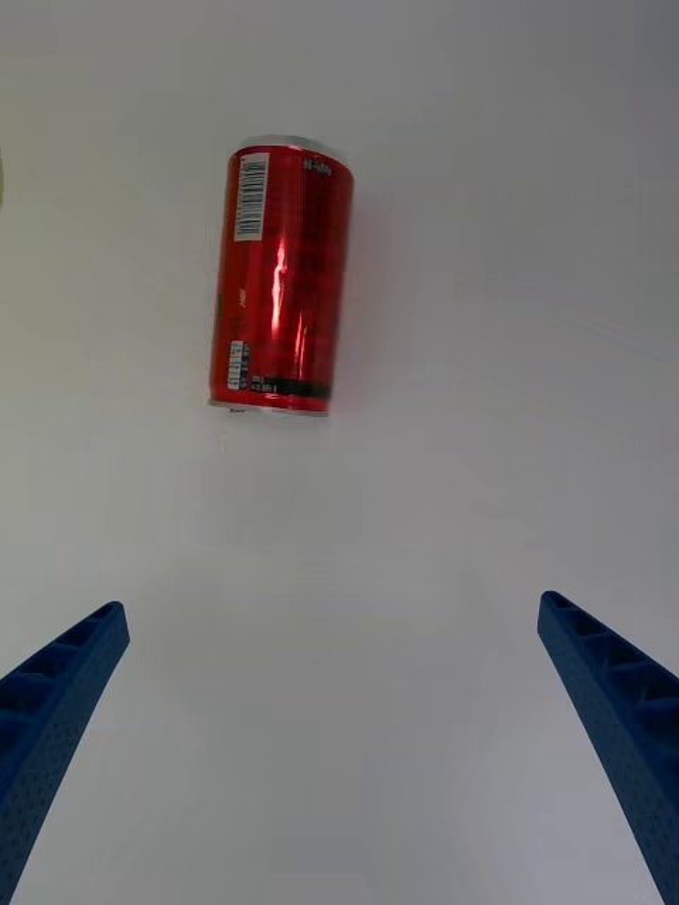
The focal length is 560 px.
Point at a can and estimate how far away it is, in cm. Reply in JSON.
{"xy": [285, 277], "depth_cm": 21.1}
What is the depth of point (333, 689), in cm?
26.6
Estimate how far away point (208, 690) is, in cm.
28.8
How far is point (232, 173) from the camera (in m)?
0.217
